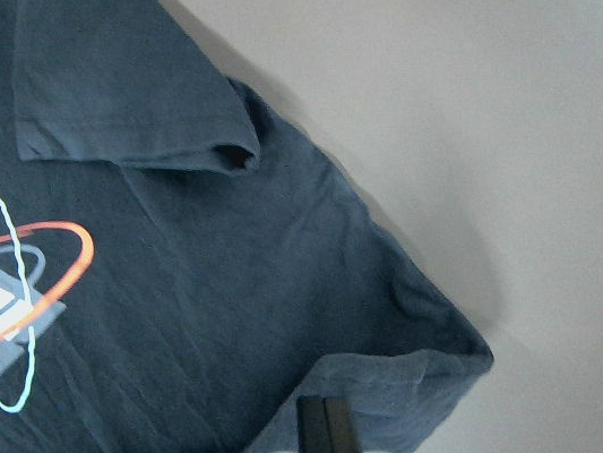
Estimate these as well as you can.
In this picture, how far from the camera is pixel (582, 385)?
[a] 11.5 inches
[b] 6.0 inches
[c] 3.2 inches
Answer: [a]
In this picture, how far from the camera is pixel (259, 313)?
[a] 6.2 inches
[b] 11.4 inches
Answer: [b]
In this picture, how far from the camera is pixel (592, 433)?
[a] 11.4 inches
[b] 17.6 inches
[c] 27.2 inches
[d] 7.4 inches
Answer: [a]
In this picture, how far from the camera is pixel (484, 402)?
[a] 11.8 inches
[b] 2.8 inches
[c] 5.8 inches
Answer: [a]
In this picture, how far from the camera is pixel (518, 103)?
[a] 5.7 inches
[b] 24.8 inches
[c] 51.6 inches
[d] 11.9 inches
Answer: [d]
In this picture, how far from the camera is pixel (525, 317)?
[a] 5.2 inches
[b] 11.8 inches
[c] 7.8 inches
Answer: [b]
